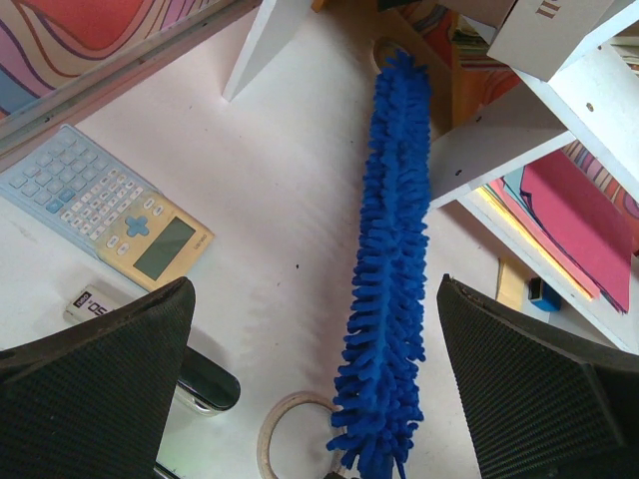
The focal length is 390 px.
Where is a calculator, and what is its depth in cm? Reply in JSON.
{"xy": [72, 185], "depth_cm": 32.7}
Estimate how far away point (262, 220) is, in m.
0.419
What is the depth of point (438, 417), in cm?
45.0
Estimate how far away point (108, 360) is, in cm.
8.9
